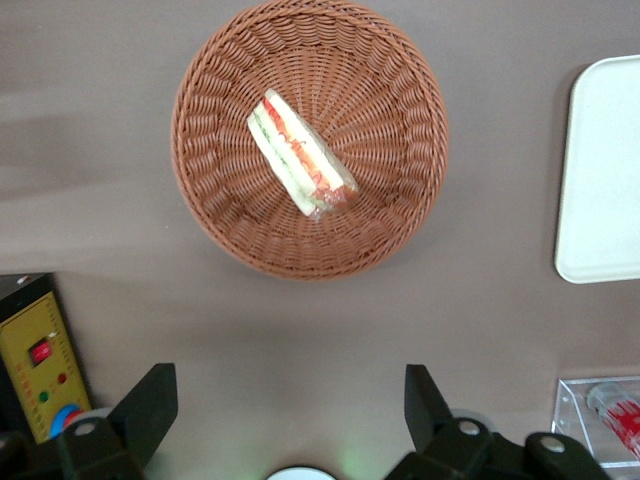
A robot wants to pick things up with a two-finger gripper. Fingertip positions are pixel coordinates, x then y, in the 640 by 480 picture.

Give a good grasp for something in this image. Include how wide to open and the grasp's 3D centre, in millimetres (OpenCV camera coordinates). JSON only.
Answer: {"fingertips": [[275, 201], [340, 137]], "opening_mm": 87, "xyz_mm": [-15, -72, 371]}

